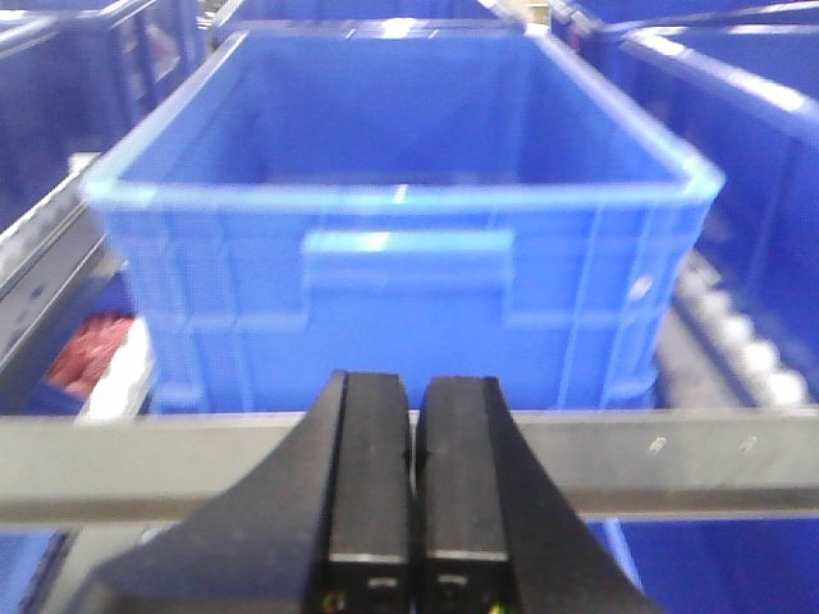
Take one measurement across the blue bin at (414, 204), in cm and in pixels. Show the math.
Actual size ≈ 30.5 cm
Edge pixels: (91, 208), (713, 201)
Size in the image = √((713 − 91)² + (208 − 201)²) = 622 px
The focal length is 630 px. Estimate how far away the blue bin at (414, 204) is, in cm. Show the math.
Distance from the camera = focal length × actual size / size in the image = 630 × 30.5 / 622 = 30.9 cm
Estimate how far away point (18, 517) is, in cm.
39.3
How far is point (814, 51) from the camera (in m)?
0.712
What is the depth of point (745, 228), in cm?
50.2
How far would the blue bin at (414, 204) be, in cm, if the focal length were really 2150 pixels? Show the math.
Distance from the camera = focal length × actual size / size in the image = 2150 × 30.5 / 622 = 105.4 cm
